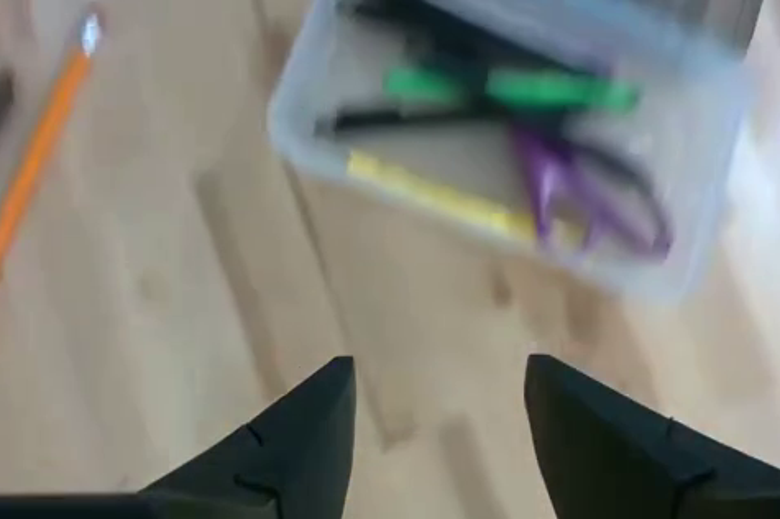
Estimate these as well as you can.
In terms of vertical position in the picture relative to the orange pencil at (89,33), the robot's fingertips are further down.
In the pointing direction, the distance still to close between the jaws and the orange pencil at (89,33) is 0.184 m.
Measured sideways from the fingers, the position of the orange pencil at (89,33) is 0.161 m to the left.
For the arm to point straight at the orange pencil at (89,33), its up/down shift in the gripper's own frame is 0.085 m up.
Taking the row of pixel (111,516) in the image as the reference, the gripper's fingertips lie above it.
